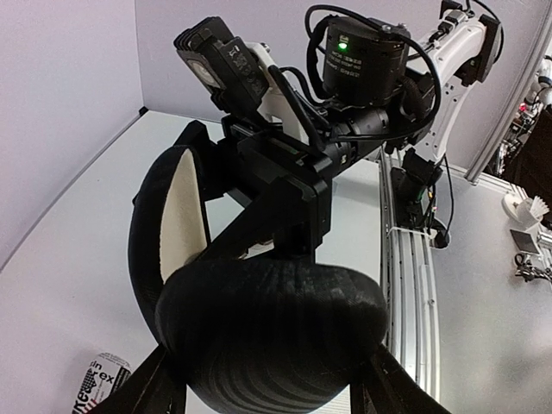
Give me the range from the camera to the spot at pixel (x=132, y=326).

15.7 in.

What's the depth of the spot at pixel (x=213, y=303) in this frame?

2.6 in.

Report the depth value at the spot at pixel (x=59, y=338).

14.0 in.

